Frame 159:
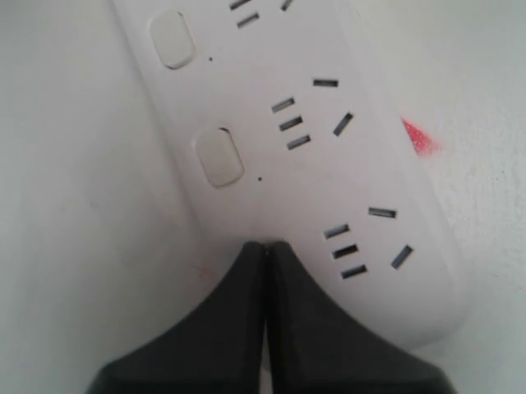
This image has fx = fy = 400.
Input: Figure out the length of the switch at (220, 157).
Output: roughly 20 mm
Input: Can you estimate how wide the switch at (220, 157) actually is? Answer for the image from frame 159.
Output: roughly 14 mm
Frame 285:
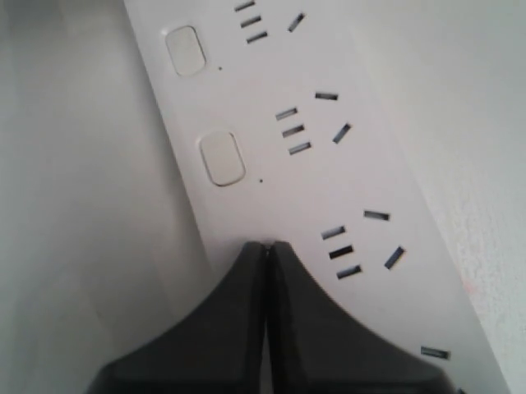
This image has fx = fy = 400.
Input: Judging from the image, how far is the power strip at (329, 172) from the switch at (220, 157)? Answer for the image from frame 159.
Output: roughly 37 mm
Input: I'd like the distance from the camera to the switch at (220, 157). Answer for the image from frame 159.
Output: roughly 137 mm
